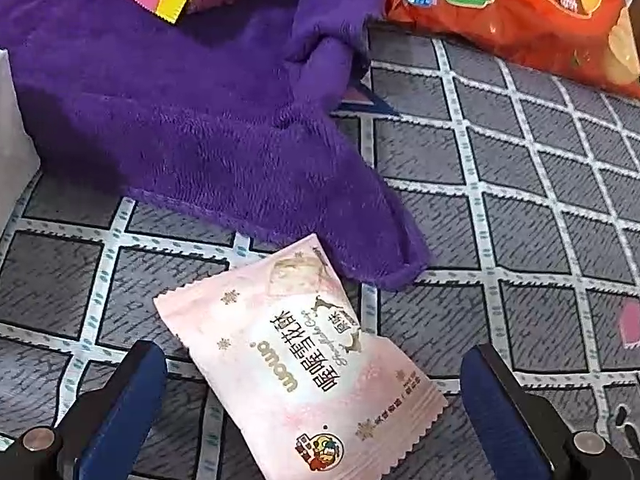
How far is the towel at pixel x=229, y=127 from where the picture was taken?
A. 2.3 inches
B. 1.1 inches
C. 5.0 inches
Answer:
C
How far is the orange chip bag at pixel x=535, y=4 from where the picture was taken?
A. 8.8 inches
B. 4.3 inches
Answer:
A
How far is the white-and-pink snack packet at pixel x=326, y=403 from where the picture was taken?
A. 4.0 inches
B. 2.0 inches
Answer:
A
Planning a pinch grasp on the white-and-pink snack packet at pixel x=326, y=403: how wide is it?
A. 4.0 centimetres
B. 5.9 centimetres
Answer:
A
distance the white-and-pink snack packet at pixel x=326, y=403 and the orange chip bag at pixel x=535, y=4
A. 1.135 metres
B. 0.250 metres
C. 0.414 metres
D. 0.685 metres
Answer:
B
